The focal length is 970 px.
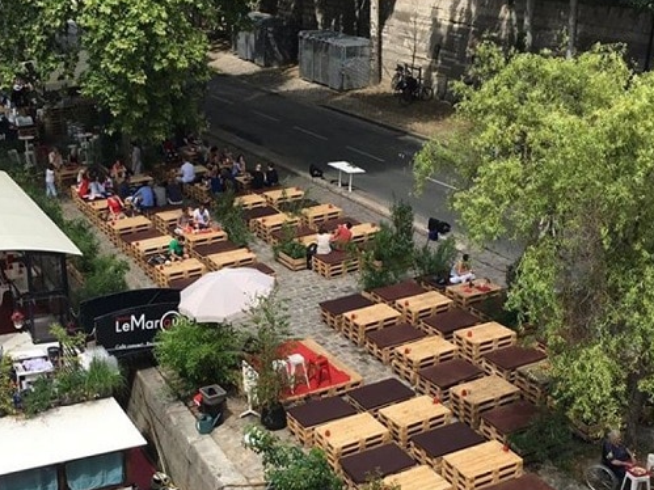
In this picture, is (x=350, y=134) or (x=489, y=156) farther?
(x=350, y=134)

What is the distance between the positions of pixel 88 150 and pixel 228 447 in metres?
18.3

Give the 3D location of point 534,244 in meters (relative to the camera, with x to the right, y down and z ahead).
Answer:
(3.04, -0.01, 14.46)

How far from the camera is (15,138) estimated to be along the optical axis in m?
31.8

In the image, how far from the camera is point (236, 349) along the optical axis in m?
17.5

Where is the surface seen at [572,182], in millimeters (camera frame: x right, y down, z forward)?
(3115, -789, 12580)

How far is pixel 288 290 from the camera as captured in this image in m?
22.2

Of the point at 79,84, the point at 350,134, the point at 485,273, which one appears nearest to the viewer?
the point at 485,273

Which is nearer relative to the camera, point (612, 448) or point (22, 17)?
point (612, 448)

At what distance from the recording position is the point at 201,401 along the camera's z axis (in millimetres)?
16073

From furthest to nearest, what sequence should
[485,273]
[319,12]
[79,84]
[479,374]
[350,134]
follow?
[319,12], [350,134], [79,84], [485,273], [479,374]

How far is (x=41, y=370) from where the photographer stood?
1556 centimetres

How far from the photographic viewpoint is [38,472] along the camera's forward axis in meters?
13.2

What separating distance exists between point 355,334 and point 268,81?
3243 centimetres

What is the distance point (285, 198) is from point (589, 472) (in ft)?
46.8

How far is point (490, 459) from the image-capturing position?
47.8 feet

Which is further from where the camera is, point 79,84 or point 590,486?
point 79,84

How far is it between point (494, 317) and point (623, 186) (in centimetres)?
807

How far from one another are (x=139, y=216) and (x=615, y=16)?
1928 cm

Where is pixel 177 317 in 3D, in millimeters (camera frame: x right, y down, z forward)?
(-2736, 1331, 17711)

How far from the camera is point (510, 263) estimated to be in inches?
911

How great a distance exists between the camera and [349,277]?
22937 millimetres

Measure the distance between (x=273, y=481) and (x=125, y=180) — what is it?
17.0 meters
